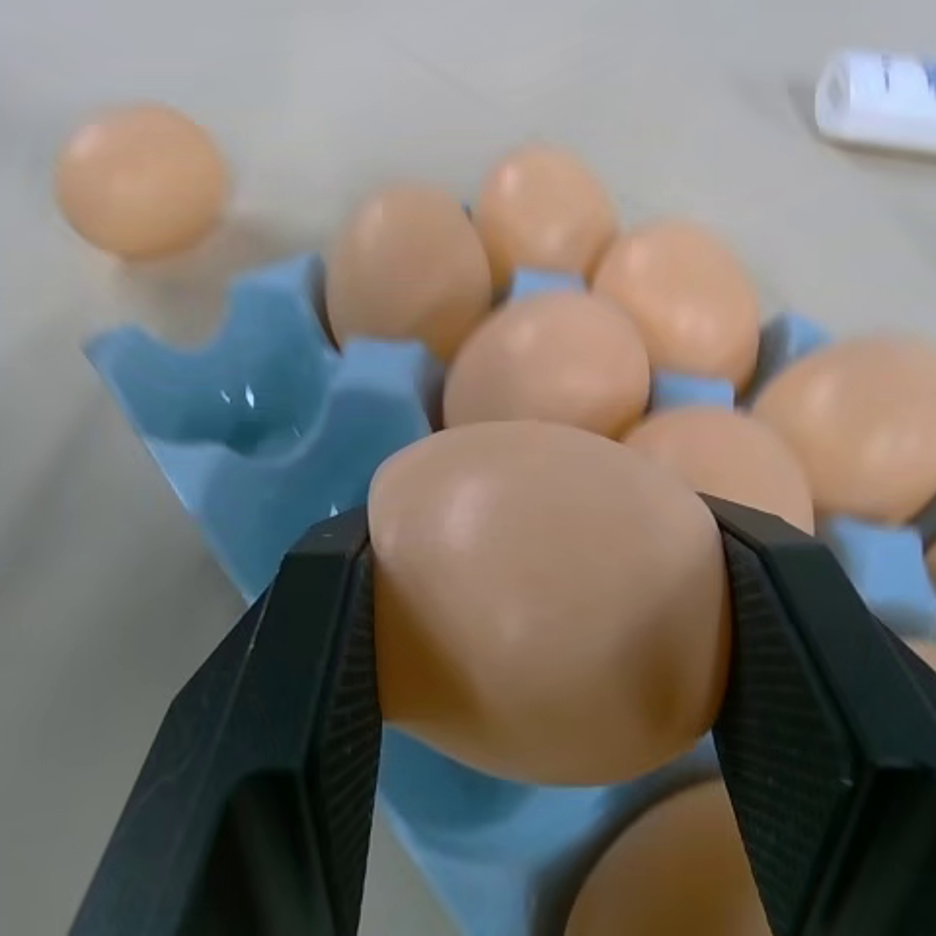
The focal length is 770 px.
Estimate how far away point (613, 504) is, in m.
0.083
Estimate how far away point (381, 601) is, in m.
0.082
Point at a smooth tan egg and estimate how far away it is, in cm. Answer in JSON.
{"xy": [552, 589], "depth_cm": 7.7}
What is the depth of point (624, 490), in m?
0.085
